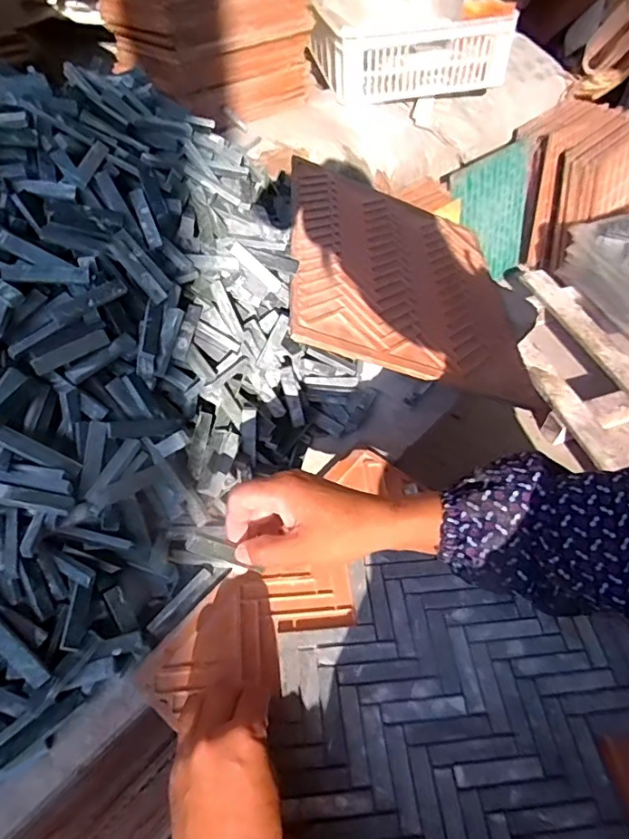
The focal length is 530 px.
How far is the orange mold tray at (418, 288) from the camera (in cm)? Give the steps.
Opposite edges: (293, 159), (544, 416)
Real size ~ 42.1 cm
Apparent size = sqrt((544 - 293)**2 + (416 - 159)**2) = 359 px
Depth = focal length * real size / apparent size = 530 * 42.1 / 359 = 62.2 cm
